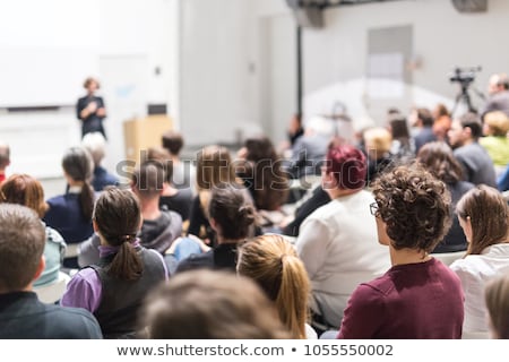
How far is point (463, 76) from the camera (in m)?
7.398
